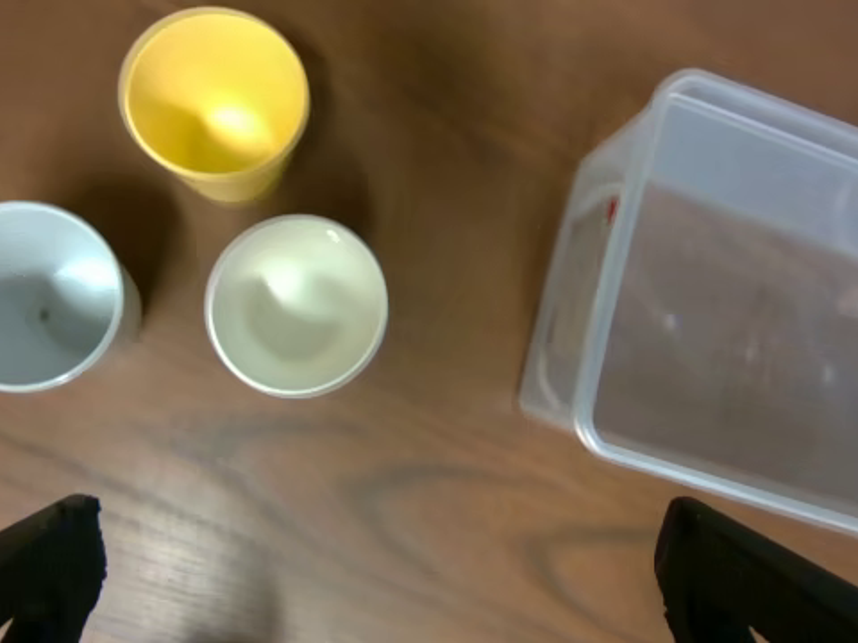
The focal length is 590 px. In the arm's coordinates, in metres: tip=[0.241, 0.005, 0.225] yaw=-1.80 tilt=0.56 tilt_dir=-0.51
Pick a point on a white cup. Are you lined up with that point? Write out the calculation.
White cup: pixel (24, 293)
Where the gripper would land: (308, 418)
Error right in the image ≈ -0.149 m
Error up in the image ≈ 0.065 m
Image right, in the arm's axes = (cos(yaw), sin(yaw)) = (cos(-1.80), sin(-1.80)) = (-0.227, -0.974)
Image up, in the arm's axes = (-sin(yaw), cos(yaw)) = (0.974, -0.227)
Move = error right * image right + error up * image up = -0.149 * (-0.227, -0.974) + 0.065 * (0.974, -0.227) = (0.097, 0.130) m
Target = tip + move = (0.241, 0.005) + (0.097, 0.130) = (0.338, 0.135) m
Length of the move = sqrt(0.097^2 + 0.130^2) = 0.162 m
Lined up (within 0.02 m)? 0.162 >= 0.02, so no
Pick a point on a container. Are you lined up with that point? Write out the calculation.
Container: pixel (731, 358)
Where the gripper would land: (308, 418)
Error right in the image ≈ 0.269 m
Error up in the image ≈ 0.037 m
Image right, in the arm's axes = (cos(yaw), sin(yaw)) = (cos(-1.80), sin(-1.80)) = (-0.227, -0.974)
Image up, in the arm's axes = (-sin(yaw), cos(yaw)) = (0.974, -0.227)
Move = error right * image right + error up * image up = 0.269 * (-0.227, -0.974) + 0.037 * (0.974, -0.227) = (-0.025, -0.270) m
Target = tip + move = (0.241, 0.005) + (-0.025, -0.270) = (0.216, -0.265) m
Length of the move = sqrt((-0.025)^2 + (-0.270)^2) = 0.271 m
Lined up (within 0.02 m)? 0.271 >= 0.02, so no
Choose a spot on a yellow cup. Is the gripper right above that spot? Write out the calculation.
Yellow cup: pixel (211, 81)
Where the gripper would land: (308, 418)
Error right in the image ≈ -0.055 m
Error up in the image ≈ 0.174 m
Image right, in the arm's axes = (cos(yaw), sin(yaw)) = (cos(-1.80), sin(-1.80)) = (-0.227, -0.974)
Image up, in the arm's axes = (-sin(yaw), cos(yaw)) = (0.974, -0.227)
Move = error right * image right + error up * image up = -0.055 * (-0.227, -0.974) + 0.174 * (0.974, -0.227) = (0.182, 0.014) m
Target = tip + move = (0.241, 0.005) + (0.182, 0.014) = (0.423, 0.019) m
Length of the move = sqrt(0.182^2 + 0.014^2) = 0.183 m
Lined up (within 0.02 m)? 0.183 >= 0.02, so no
